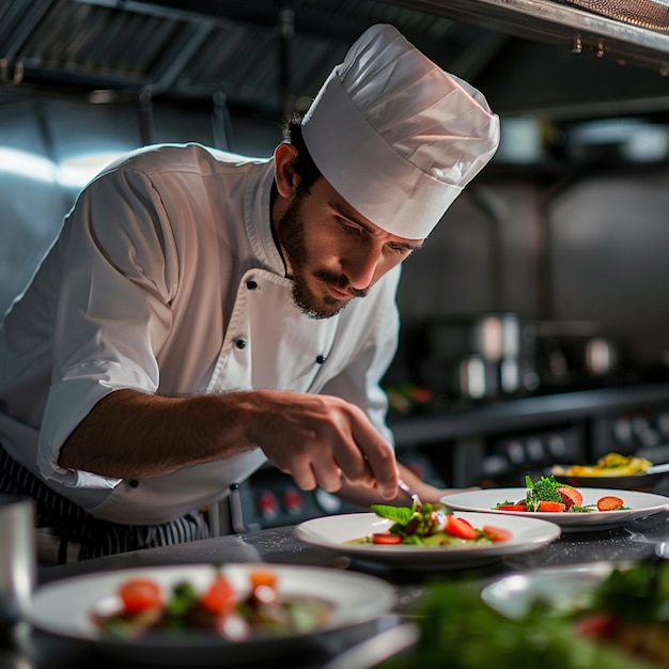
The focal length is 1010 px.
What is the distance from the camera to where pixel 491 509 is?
1.64 metres

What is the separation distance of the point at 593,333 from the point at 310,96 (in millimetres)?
2066

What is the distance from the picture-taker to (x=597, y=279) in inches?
200

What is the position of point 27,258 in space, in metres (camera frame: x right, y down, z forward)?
(-0.90, -0.22, 2.94)

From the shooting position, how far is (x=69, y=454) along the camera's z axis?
152 cm

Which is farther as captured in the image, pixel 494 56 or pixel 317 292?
pixel 494 56

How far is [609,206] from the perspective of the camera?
5043 mm

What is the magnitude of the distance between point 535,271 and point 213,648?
4.53 metres

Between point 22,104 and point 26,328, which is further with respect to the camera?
point 22,104

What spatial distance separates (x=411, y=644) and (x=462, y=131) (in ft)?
3.39

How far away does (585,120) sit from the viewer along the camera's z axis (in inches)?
189

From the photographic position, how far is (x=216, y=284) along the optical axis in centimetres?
196

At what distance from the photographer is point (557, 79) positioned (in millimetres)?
3939

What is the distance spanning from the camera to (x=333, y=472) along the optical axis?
1189 millimetres

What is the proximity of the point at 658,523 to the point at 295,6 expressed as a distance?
2.39 m

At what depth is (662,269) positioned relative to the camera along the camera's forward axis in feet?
16.1

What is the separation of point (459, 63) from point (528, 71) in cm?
28

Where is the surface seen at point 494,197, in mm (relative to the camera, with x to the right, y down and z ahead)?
(779, -670, 4918)

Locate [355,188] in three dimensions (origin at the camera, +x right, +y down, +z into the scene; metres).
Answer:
(0.04, -0.26, 1.81)

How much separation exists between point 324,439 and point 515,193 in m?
4.07

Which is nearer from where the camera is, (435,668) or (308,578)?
(435,668)

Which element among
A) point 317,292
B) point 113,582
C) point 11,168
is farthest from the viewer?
point 11,168

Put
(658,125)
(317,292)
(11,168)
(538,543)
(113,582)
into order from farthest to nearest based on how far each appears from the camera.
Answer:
(658,125) > (11,168) > (317,292) > (538,543) > (113,582)
